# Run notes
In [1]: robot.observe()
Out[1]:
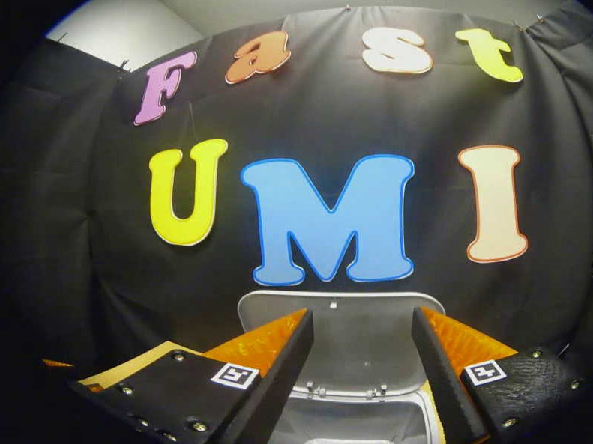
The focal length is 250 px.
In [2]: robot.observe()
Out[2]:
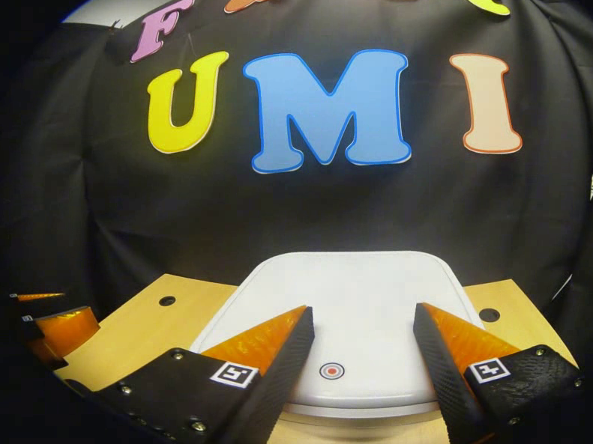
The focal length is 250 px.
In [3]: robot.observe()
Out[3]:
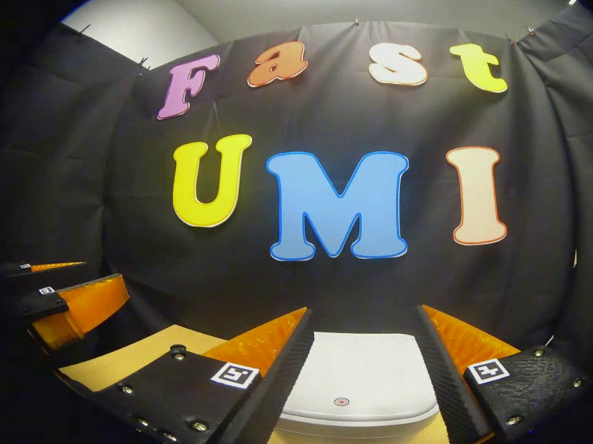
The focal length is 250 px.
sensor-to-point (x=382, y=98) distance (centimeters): 52.2
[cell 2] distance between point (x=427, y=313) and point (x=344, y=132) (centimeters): 39.8
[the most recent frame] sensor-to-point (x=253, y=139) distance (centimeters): 59.5
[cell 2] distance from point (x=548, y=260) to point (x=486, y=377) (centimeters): 68.7
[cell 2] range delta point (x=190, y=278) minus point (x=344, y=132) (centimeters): 37.2
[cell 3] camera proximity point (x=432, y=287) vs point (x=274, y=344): point (x=274, y=344)
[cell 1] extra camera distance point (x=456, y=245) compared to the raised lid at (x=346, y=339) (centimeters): 19.9
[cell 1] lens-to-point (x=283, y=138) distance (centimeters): 46.4
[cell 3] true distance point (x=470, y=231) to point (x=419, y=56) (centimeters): 60.7
